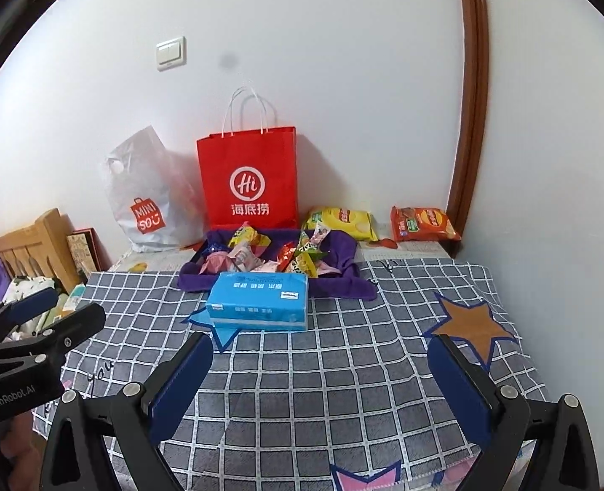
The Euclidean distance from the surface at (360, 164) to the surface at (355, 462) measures 64.7 centimeters.
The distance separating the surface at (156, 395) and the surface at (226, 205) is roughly 58.5 centimeters.
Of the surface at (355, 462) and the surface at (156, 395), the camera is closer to the surface at (156, 395).
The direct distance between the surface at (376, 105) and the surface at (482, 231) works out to 43.3 centimeters.
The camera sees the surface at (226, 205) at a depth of 61.2 centimeters.
